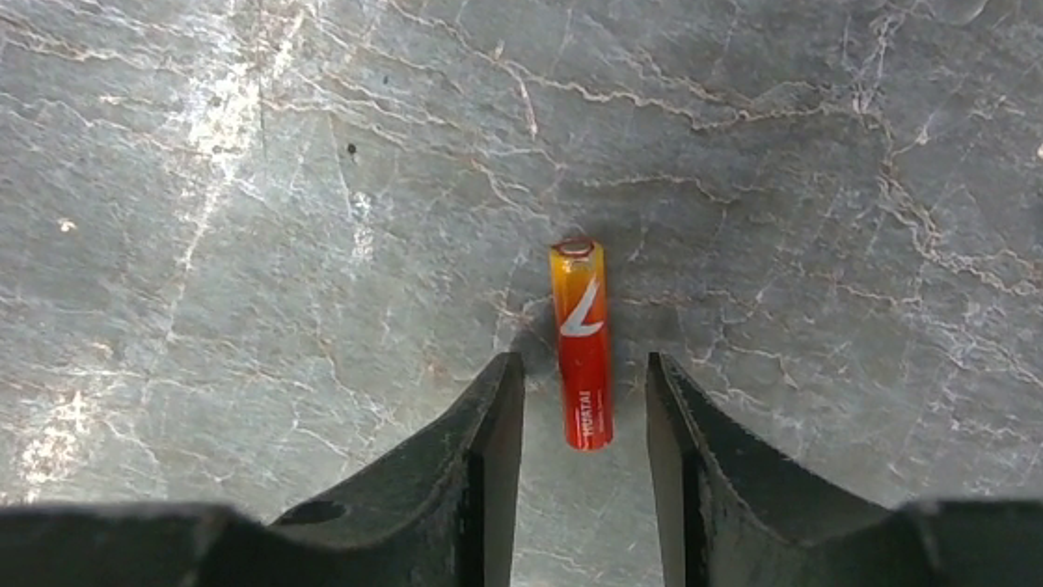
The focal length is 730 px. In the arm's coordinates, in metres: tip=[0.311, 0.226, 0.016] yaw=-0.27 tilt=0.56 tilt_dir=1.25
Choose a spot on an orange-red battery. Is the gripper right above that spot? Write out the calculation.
Orange-red battery: at (578, 259)
Spot straight below the gripper: (581, 367)
Offset right in the image: about 0.000 m
Offset up in the image: about 0.024 m
Image right, in the arm's axes = (cos(yaw), sin(yaw)) = (cos(-0.27), sin(-0.27)) = (0.964, -0.267)
Image up, in the arm's axes = (-sin(yaw), cos(yaw)) = (0.267, 0.964)
Move = offset right * image right + offset up * image up = 0.000 * (0.964, -0.267) + 0.024 * (0.267, 0.964) = (0.006, 0.023) m
Goal = tip + move = (0.311, 0.226) + (0.006, 0.023) = (0.317, 0.249) m
Length of the move = sqrt(0.006^2 + 0.023^2) = 0.024 m
Lined up (within 0.02 m)? 0.024 >= 0.02, so no
